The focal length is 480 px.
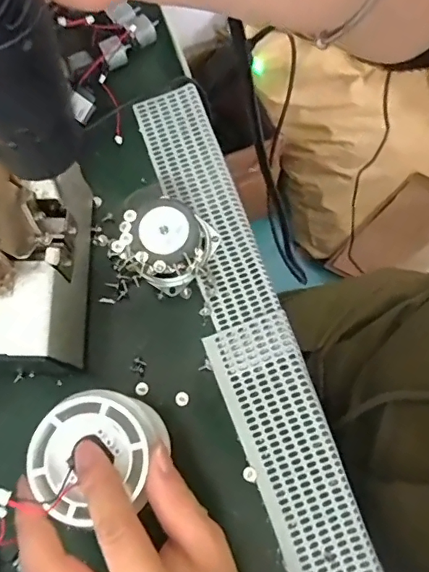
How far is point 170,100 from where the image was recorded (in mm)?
354

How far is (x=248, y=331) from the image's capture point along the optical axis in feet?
1.01

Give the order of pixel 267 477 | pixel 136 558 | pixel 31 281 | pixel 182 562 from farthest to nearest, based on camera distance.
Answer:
1. pixel 267 477
2. pixel 31 281
3. pixel 182 562
4. pixel 136 558

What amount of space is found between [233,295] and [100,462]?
146mm

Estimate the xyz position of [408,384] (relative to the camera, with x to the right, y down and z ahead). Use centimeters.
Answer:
(13.8, 7.0, 35.1)

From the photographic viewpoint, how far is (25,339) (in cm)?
23.0

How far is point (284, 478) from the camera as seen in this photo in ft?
0.95

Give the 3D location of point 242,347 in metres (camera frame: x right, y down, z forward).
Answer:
(0.017, 0.039, 0.307)

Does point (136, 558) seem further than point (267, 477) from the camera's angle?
No

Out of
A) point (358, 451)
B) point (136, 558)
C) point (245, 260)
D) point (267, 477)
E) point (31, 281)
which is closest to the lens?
point (136, 558)

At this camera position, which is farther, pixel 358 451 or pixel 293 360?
pixel 358 451

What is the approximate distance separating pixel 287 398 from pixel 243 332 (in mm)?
48

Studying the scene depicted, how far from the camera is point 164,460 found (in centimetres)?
21.3

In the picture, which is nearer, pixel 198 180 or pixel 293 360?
pixel 293 360

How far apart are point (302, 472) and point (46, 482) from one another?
0.499 feet

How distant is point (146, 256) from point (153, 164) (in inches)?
3.27

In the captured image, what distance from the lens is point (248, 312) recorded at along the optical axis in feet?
1.03

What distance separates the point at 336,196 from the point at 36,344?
78.4 centimetres

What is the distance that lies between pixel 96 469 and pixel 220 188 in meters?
0.20

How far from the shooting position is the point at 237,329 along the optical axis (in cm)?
31.0

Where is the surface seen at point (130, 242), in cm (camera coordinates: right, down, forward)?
(-5.3, -2.7, 29.9)

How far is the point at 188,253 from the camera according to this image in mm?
296

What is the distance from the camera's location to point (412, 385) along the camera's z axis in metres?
0.35
